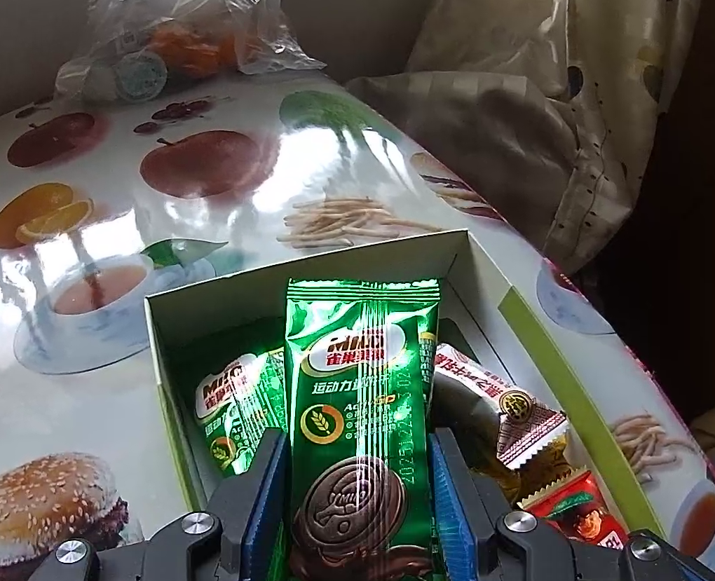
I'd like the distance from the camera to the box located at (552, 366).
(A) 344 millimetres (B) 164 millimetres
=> (B)
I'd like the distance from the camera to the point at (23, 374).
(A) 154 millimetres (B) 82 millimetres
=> (A)
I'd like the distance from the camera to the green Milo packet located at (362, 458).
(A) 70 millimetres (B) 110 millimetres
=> (B)
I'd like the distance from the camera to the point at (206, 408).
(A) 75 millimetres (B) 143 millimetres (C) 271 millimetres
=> (B)
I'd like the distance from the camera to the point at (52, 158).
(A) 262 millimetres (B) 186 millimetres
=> (A)
